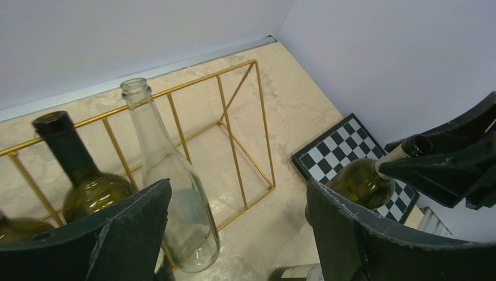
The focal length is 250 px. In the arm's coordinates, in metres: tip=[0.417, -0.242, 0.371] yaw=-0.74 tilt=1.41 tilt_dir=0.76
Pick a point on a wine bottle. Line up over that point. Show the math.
Wine bottle: at (19, 228)
Spot straight below the gripper: (174, 252)
Gap right in the picture ~ -0.157 m
Gap up in the picture ~ -0.001 m
Picture right, in the arm's axes = (cos(yaw), sin(yaw)) = (cos(-0.74), sin(-0.74)) = (0.738, -0.674)
Picture up, in the arm's axes = (-sin(yaw), cos(yaw)) = (0.674, 0.738)
Move = gap right * picture right + gap up * picture up = -0.157 * (0.738, -0.674) + (-0.001) * (0.674, 0.738) = (-0.117, 0.105) m
New position = tip + move = (0.417, -0.242) + (-0.117, 0.105) = (0.300, -0.137) m
Distance to move = sqrt((-0.117)**2 + 0.105**2) = 0.157 m
Lined up already (within 0.02 m)? 0.157 >= 0.02, so no
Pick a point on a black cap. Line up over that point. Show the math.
Black cap: at (54, 123)
Spot straight below the gripper: (174, 252)
Gap right in the picture ~ -0.143 m
Gap up in the picture ~ 0.078 m
Picture right, in the arm's axes = (cos(yaw), sin(yaw)) = (cos(-0.74), sin(-0.74)) = (0.738, -0.674)
Picture up, in the arm's axes = (-sin(yaw), cos(yaw)) = (0.674, 0.738)
Move = gap right * picture right + gap up * picture up = -0.143 * (0.738, -0.674) + 0.078 * (0.674, 0.738) = (-0.053, 0.154) m
New position = tip + move = (0.417, -0.242) + (-0.053, 0.154) = (0.364, -0.088) m
Distance to move = sqrt((-0.053)**2 + 0.154**2) = 0.163 m
Lined up already (within 0.02 m)? 0.163 >= 0.02, so no
